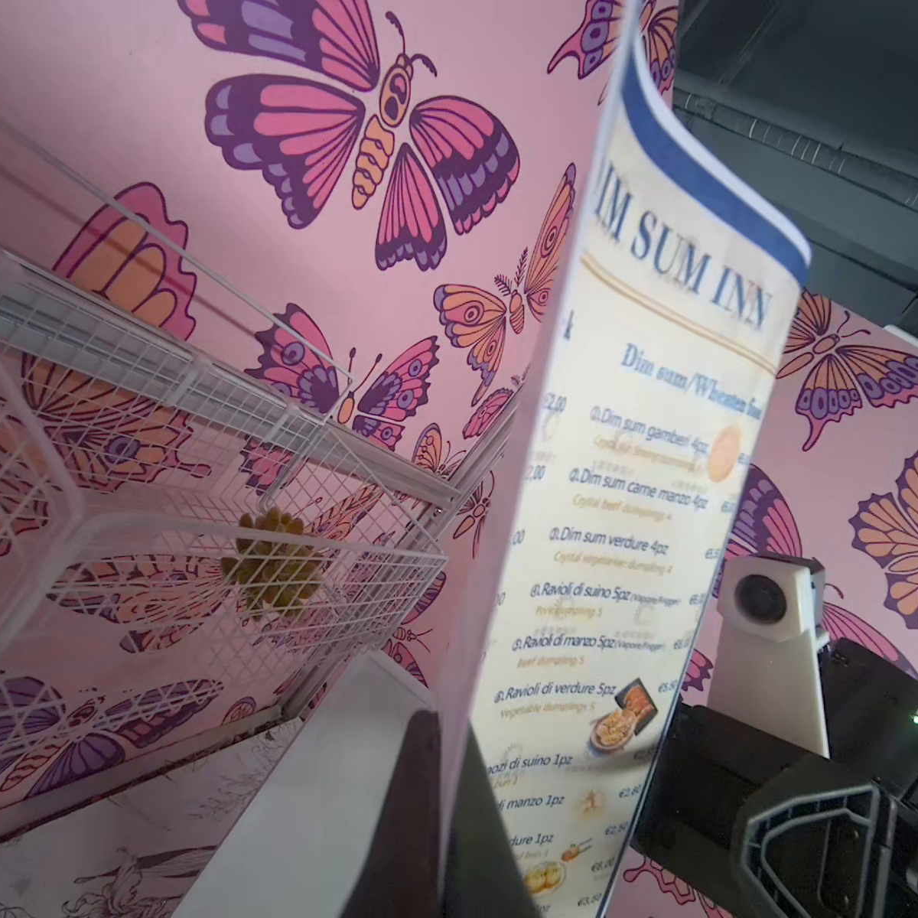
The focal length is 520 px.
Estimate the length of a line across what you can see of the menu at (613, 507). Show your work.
Physical span ≈ 12.6 cm
Opposite edges: (514, 854), (714, 159)
Span in the image = √((714 − 514)² + (854 − 159)²) = 723 px
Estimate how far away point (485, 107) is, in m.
0.417
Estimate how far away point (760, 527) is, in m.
0.678
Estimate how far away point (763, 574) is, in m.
0.242
